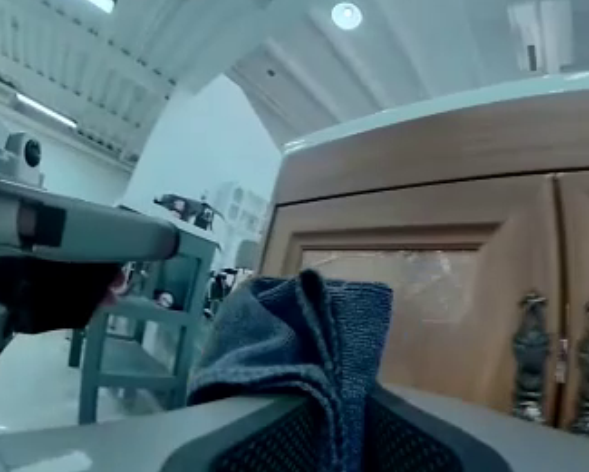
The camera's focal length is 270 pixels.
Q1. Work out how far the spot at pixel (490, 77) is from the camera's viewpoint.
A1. 4712 mm

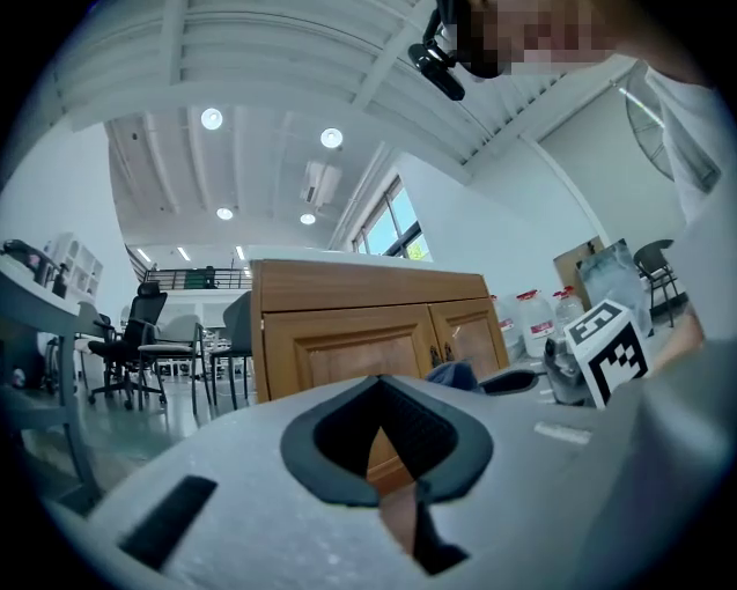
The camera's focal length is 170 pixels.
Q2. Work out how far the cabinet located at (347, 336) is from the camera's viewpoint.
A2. 239 mm

